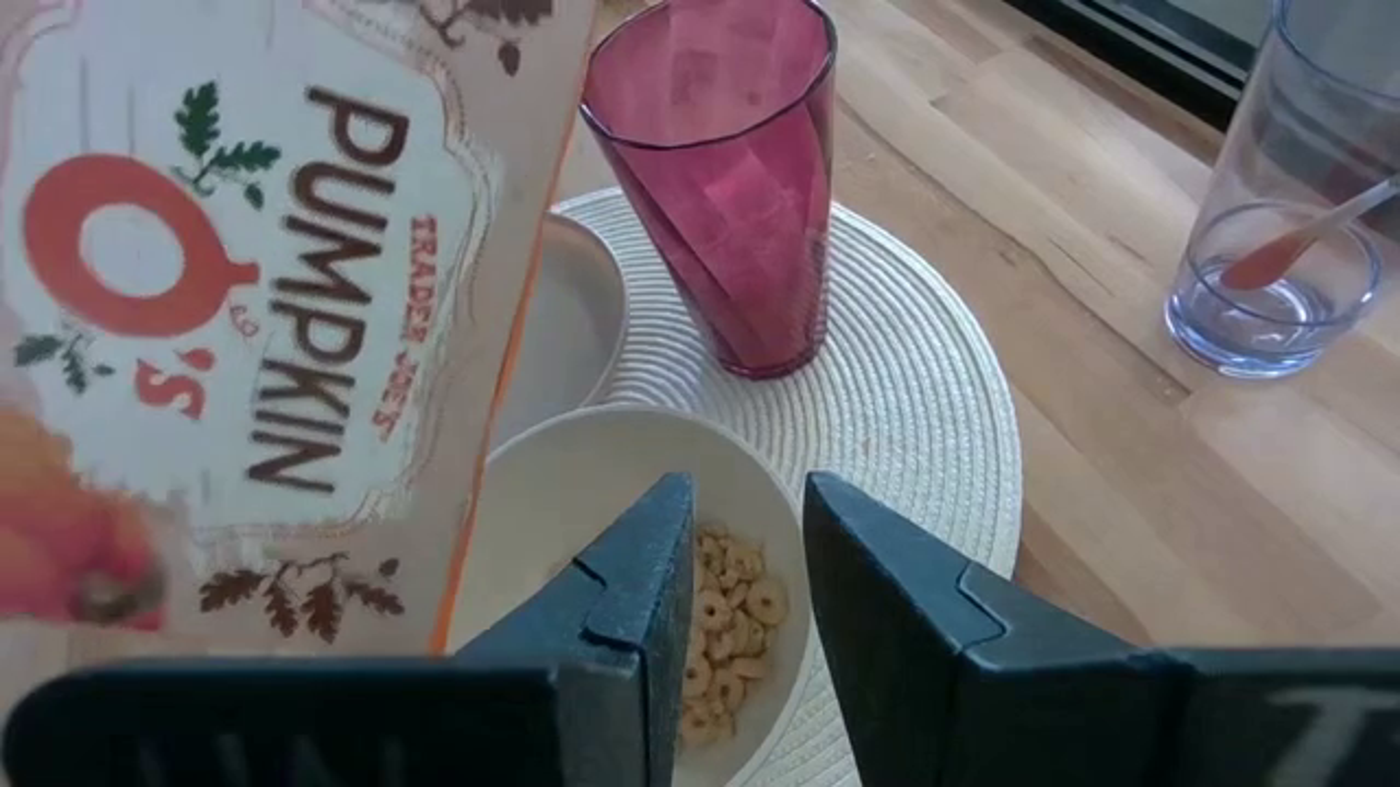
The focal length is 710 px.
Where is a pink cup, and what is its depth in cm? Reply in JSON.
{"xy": [733, 165], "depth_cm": 23.1}
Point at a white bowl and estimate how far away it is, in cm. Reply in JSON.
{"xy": [580, 492], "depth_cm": 29.3}
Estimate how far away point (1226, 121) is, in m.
0.371
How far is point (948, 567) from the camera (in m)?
0.075
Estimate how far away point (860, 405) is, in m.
0.334
